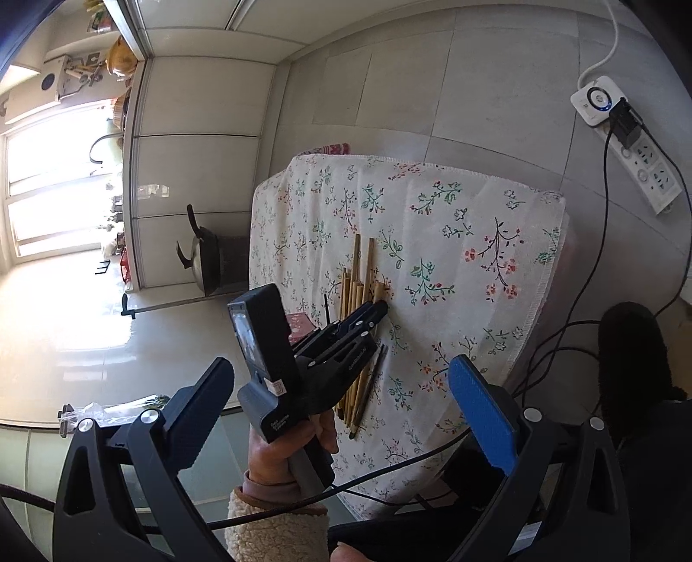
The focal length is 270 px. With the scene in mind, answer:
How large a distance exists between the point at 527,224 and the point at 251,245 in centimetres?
65.5

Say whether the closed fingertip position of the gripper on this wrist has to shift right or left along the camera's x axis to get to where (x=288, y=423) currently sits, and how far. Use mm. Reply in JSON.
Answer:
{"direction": "left", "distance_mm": 45}

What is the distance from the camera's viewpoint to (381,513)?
13.21 inches

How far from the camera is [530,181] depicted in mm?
338

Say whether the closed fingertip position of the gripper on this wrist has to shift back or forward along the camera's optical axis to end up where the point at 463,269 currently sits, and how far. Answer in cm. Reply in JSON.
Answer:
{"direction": "forward", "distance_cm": 7.2}

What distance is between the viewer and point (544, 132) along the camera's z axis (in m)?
0.287

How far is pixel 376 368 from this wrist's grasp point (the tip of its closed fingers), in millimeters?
196

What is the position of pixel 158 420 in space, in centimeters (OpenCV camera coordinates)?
(-5.7, 4.2, 6.1)

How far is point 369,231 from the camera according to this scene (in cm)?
29.7

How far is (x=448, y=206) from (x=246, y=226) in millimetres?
1337

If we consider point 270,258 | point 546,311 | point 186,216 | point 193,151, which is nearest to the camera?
point 546,311

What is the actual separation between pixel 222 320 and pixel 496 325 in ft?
3.912

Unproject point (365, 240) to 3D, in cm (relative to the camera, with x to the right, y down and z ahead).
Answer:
(2.7, -5.3, 30.4)

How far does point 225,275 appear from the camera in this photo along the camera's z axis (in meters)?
1.143

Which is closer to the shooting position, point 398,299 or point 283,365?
point 283,365

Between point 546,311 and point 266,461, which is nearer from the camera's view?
point 266,461

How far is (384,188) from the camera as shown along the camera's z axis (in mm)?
265

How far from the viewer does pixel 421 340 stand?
251mm

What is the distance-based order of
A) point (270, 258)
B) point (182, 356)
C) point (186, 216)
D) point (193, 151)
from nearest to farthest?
point (270, 258), point (182, 356), point (193, 151), point (186, 216)

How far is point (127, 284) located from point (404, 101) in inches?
61.97

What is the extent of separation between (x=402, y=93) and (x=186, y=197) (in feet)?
3.545

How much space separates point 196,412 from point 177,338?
1.118m

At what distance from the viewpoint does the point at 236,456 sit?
54.0 cm

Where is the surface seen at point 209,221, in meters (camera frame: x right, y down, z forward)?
(-0.683, -0.333, 1.231)

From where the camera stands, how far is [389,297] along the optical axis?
11.28 inches

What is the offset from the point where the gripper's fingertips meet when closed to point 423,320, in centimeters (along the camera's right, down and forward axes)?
(7.7, -0.4, 11.6)
